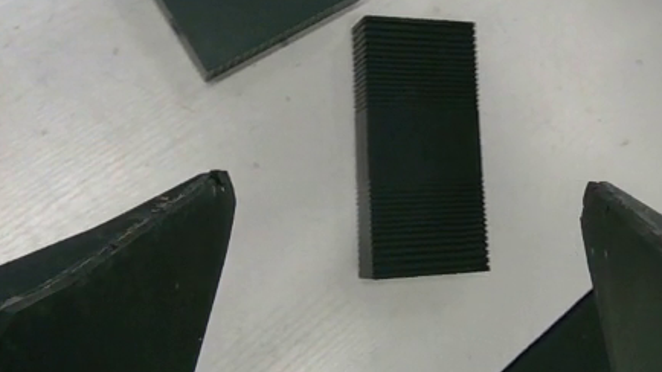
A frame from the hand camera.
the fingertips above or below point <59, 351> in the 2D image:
above
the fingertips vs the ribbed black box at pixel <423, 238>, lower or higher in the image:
higher
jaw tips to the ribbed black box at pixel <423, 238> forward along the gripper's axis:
0.088 m
